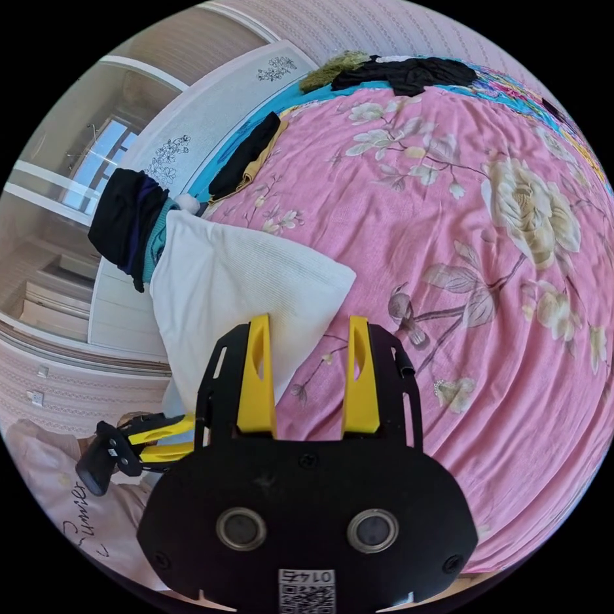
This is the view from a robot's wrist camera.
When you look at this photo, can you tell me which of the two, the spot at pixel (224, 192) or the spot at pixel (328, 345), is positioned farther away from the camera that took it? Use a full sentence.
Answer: Between the spot at pixel (224, 192) and the spot at pixel (328, 345), the object deeper in the scene is the spot at pixel (224, 192).
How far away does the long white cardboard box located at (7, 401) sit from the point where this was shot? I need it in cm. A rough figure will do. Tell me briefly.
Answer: I can't see the long white cardboard box here.
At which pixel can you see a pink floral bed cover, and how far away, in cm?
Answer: (452, 212), 21 cm
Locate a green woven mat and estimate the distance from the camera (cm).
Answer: I don't see any green woven mat in this image.
